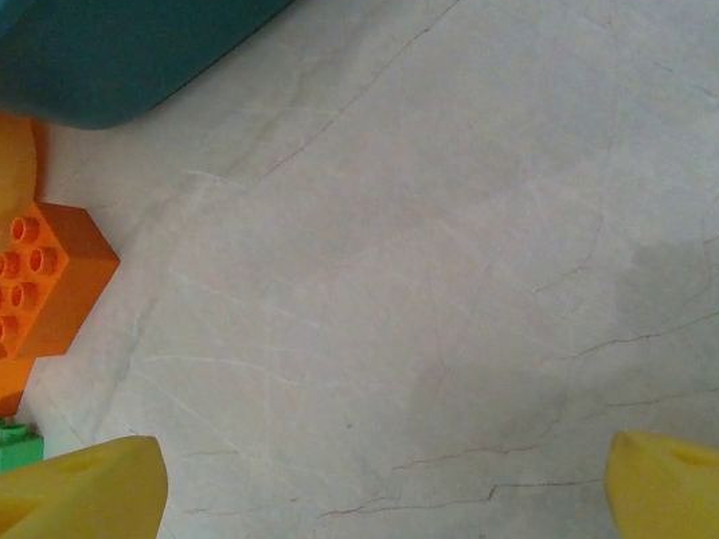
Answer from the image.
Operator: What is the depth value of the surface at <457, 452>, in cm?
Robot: 12.4
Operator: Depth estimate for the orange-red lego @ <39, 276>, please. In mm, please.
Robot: 181
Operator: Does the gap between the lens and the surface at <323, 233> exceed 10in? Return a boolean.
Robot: false
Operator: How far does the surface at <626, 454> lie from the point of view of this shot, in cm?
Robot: 8.5
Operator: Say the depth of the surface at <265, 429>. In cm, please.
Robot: 15.4
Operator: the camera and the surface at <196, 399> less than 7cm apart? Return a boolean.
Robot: false
